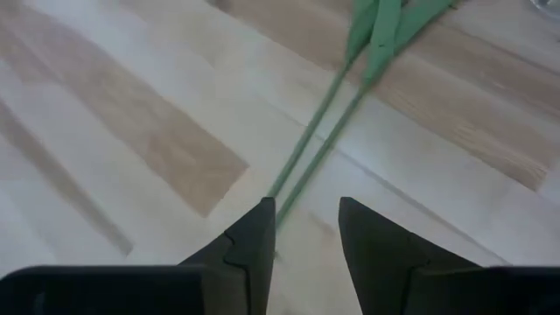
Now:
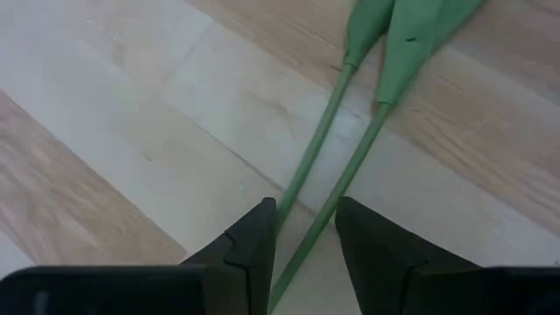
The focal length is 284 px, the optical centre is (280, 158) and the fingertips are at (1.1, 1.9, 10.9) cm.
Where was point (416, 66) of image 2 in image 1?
[385, 60]
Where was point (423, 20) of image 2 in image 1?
[388, 34]
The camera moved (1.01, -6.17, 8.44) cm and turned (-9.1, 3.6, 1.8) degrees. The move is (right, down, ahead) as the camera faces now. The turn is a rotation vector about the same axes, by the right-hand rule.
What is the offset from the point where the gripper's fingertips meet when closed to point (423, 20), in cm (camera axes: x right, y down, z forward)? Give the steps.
Same point in image 1: (388, 34)
Lens distortion: small
Without the rotation = (388, 34) rotated by (9.1, -3.6, -1.8) degrees = (372, -24)
Parallax in x = 372 - 423 = -51 px
Pixels from centre = 372 - 280 = 92 px
Depth = (focal length * move right - pixels from centre * move ahead) / parallax = (284 * 1.01 - 92 * 8.44) / (-51) = (286.84 - 776.48) / (-51) = -489.64 / (-51) = 9.6 cm
Right of the camera = (x - centre x) * depth / focal length = (423 - 280) * 9.6 / 284 = 4.8 cm
Down from the camera = (y - centre y) * depth / focal length = (20 - 158) * 9.6 / 284 = -4.7 cm
Offset = (right, down, depth) - fingertips = (4.8, -4.7, 9.6) - (1.1, 1.9, 10.9) = (3.7, -6.6, -1.3) cm
Is that point where the fingertips would close? no
